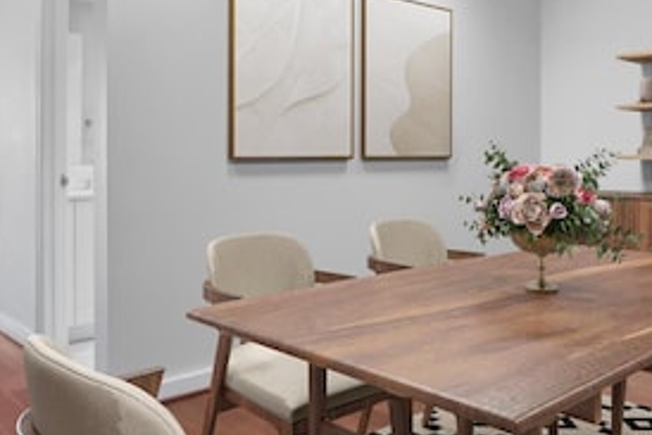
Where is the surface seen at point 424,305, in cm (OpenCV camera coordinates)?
(27, 23, 182)

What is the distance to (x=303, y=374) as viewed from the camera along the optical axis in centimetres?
213

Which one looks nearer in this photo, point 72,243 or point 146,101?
point 146,101

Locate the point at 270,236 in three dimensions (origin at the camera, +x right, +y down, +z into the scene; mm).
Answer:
(-193, 62, 2535)

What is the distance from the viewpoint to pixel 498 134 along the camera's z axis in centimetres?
499

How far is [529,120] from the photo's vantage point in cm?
523

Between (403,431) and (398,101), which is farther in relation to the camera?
(398,101)

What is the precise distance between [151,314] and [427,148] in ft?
6.70

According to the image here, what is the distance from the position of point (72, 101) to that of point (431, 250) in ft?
10.8

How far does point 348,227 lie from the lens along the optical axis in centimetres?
406

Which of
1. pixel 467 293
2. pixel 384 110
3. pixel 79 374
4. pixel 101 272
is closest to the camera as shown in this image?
pixel 79 374

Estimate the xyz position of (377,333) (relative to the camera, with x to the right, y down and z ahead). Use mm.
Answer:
(121, 257, 1548)

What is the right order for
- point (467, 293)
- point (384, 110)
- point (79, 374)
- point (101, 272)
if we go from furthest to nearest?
point (384, 110), point (101, 272), point (467, 293), point (79, 374)

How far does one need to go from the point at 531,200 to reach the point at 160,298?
205 cm

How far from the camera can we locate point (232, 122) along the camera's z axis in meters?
3.50

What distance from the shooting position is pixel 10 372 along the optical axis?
150 inches

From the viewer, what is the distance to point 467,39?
4.70 meters

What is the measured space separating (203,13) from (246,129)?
24.1 inches

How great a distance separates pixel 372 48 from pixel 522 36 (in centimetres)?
169

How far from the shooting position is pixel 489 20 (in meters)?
4.85

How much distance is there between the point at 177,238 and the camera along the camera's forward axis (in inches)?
134

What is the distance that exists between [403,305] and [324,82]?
2.26 meters

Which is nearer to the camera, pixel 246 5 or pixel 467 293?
pixel 467 293
